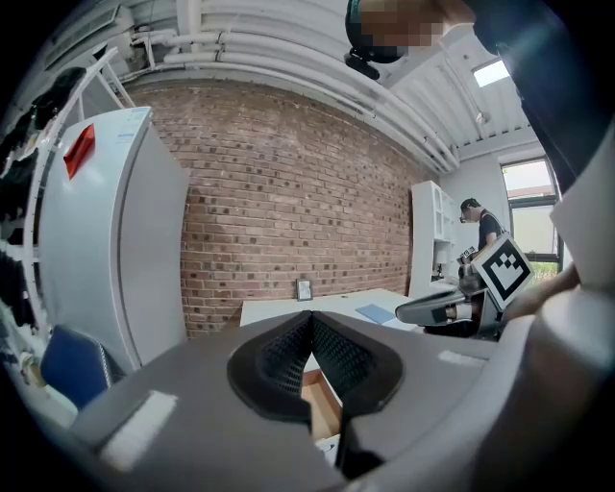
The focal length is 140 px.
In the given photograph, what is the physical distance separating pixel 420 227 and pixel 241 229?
5.657 feet

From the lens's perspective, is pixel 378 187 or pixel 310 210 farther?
pixel 378 187

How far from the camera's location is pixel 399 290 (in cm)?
145.8

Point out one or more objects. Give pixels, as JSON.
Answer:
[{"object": "drawer", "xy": [322, 403]}, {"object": "tall white cabinet", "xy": [107, 240]}]

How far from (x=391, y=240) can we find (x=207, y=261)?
158.7 cm

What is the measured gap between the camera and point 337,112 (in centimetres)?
115.4

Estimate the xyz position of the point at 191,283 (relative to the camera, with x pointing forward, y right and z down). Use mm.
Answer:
(722, -728, 264)

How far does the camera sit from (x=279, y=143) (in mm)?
939

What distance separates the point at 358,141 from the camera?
1.24m

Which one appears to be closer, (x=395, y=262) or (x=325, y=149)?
(x=325, y=149)

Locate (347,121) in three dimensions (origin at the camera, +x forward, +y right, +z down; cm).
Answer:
(119.4, 36.0, -119.4)

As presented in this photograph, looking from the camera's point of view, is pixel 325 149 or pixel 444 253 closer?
pixel 325 149

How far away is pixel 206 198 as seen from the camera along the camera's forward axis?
0.76m

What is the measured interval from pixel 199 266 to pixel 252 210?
0.48 meters

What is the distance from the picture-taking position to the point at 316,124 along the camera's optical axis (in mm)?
1061

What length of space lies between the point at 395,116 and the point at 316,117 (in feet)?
2.88

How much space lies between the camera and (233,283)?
827 mm

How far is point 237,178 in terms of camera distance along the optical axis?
2.742 feet
